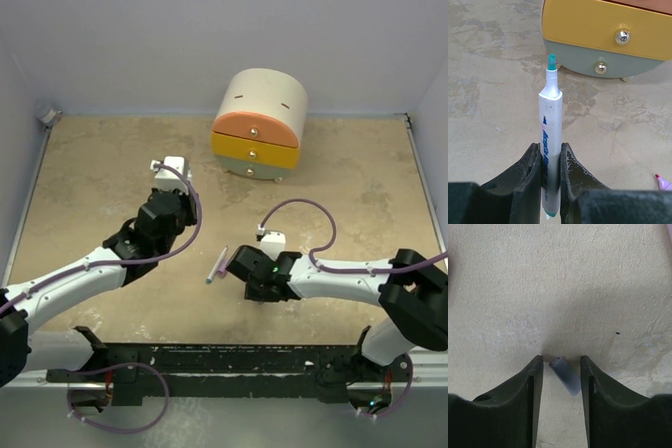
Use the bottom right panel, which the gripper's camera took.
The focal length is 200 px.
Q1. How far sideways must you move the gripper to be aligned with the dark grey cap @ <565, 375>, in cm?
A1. The left/right displacement of the dark grey cap @ <565, 375> relative to the tool tip is 0.3 centimeters right.

